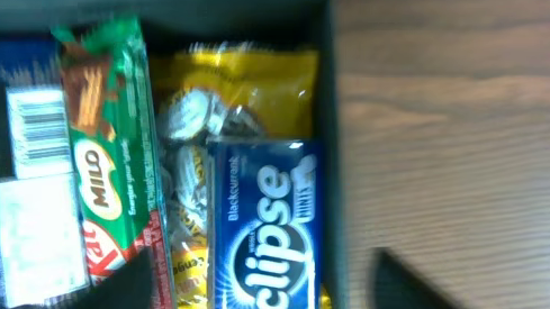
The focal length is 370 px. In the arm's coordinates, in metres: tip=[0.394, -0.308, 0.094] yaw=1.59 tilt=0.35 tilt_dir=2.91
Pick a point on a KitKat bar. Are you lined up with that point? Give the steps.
KitKat bar: pixel (104, 62)
Where the gripper would land: (249, 226)
Offset right in the picture ≈ -0.049 m
Offset up in the picture ≈ 0.055 m
Picture right, in the arm's axes = (cos(yaw), sin(yaw)) = (cos(1.59), sin(1.59)) = (-0.019, 1.000)
Picture up, in the arm's axes = (-sin(yaw), cos(yaw)) = (-1.000, -0.019)
Move = offset right * picture right + offset up * picture up = -0.049 * (-0.019, 1.000) + 0.055 * (-1.000, -0.019) = (-0.054, -0.050) m
Target = tip + move = (0.394, -0.308) + (-0.054, -0.050) = (0.340, -0.358) m
Distance to move = sqrt((-0.054)^2 + (-0.050)^2) = 0.074 m
Lined up (within 0.02 m)? 0.074 >= 0.02, so no
